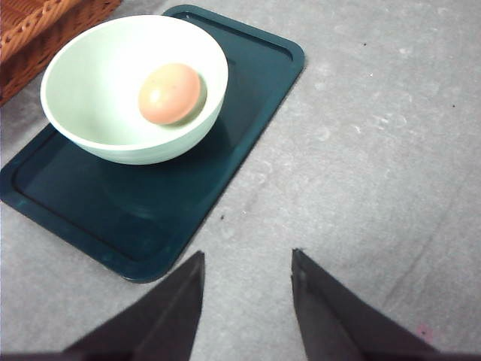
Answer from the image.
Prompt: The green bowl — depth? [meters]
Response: 0.285

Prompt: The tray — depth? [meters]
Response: 0.286

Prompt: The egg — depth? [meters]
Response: 0.264

